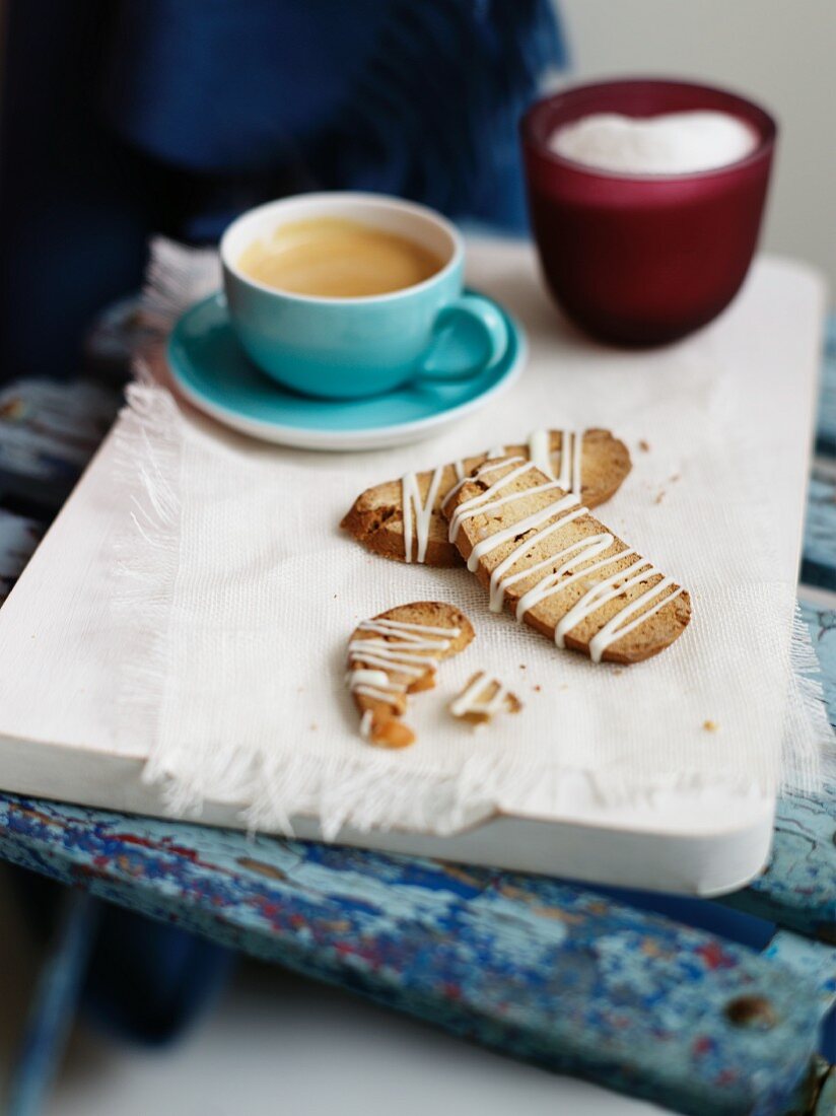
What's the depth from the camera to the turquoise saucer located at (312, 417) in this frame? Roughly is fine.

Around 60 centimeters.

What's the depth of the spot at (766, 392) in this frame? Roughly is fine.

Around 63 centimeters.

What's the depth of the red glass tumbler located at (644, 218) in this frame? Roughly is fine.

Around 61 centimeters.

